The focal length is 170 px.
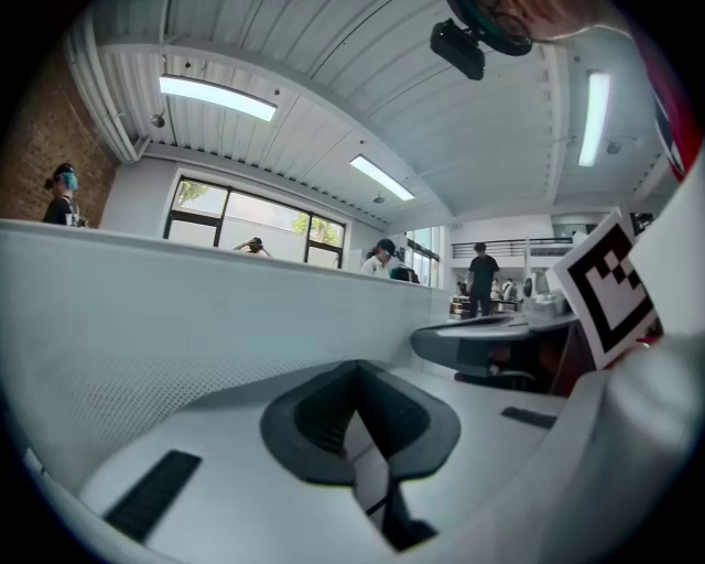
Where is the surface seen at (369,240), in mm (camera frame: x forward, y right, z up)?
(4129, 429, 1004)

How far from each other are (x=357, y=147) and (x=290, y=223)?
6.248ft

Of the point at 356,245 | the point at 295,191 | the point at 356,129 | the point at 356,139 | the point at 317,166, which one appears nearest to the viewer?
the point at 356,129

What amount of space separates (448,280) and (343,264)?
3062mm

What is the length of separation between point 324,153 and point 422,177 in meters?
1.452

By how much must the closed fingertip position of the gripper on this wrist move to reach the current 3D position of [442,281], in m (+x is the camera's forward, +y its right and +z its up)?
(4.304, 2.539, 0.024)

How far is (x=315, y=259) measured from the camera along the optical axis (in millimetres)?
3509

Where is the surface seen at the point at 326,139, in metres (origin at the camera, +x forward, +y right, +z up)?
(1.745, -0.330, 1.800)

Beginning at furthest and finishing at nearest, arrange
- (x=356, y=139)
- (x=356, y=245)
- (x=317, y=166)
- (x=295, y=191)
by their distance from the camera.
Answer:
(x=356, y=245)
(x=295, y=191)
(x=317, y=166)
(x=356, y=139)

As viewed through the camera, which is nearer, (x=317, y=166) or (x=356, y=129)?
(x=356, y=129)

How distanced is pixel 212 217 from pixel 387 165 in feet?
9.601

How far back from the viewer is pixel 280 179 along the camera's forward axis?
2.571m

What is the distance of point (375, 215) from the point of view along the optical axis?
4.011 metres

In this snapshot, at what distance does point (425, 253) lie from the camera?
181.27 inches

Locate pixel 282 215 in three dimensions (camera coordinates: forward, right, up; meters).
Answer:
(3.001, -1.363, 1.271)

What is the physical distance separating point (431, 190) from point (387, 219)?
190.3 centimetres

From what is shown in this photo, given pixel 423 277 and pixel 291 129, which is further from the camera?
pixel 423 277

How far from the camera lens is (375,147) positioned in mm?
1828

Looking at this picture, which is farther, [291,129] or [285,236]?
[285,236]

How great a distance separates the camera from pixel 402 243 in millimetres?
4626

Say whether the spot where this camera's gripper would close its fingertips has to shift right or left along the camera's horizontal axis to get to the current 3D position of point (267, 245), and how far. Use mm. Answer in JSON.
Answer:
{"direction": "left", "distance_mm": 1578}

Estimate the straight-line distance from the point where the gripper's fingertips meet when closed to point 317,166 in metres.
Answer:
2.931

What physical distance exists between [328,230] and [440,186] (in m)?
2.424

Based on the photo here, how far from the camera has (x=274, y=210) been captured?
2.898 m

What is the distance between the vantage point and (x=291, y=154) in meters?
2.029

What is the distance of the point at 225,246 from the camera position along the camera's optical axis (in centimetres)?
237.5
